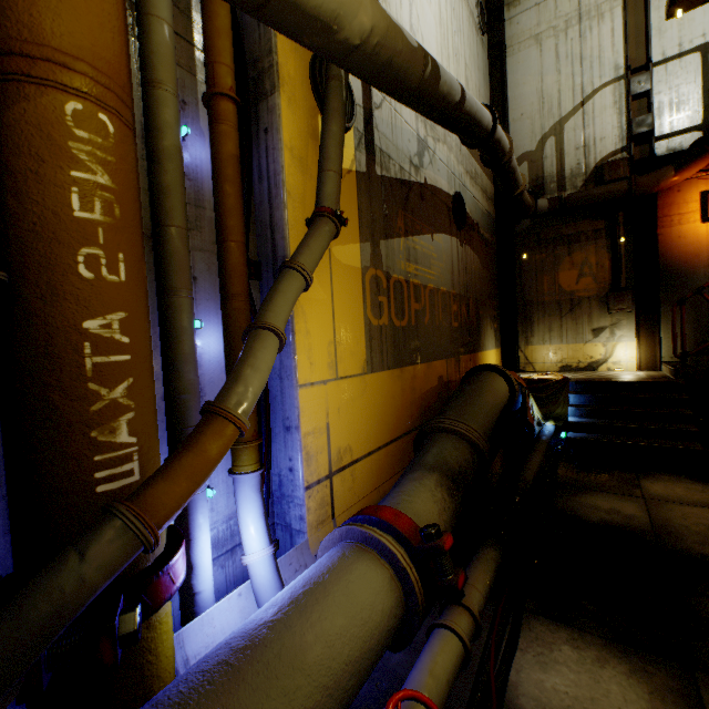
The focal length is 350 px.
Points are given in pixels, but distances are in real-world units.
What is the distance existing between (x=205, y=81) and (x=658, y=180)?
10.4 meters

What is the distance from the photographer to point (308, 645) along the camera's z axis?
197 cm

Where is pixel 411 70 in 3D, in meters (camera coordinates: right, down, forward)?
(0.53, -2.64, 3.30)

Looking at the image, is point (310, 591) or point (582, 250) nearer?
point (310, 591)

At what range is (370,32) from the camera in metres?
2.65

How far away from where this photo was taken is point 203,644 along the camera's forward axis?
2607mm

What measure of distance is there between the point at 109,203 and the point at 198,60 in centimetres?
226

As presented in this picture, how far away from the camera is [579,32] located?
9891 mm

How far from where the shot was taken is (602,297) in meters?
9.96

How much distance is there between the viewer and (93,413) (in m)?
1.92

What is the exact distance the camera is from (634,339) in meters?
9.62

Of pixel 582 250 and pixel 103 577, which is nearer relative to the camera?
pixel 103 577

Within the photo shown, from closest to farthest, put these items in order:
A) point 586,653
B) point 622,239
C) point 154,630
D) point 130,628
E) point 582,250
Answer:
point 130,628 < point 154,630 < point 586,653 < point 622,239 < point 582,250

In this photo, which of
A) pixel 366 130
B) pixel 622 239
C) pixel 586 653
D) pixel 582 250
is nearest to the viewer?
pixel 586 653

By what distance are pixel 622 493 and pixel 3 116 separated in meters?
7.26

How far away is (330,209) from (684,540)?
5.21 metres

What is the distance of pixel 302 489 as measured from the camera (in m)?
3.61

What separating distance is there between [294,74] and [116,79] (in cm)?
219

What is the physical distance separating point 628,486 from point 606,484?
274 millimetres

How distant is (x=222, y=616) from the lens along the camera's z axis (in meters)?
2.78

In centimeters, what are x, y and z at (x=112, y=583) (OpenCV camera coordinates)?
(-134, 127, 196)

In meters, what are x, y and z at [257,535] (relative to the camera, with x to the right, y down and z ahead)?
(-0.84, 1.57, 3.07)
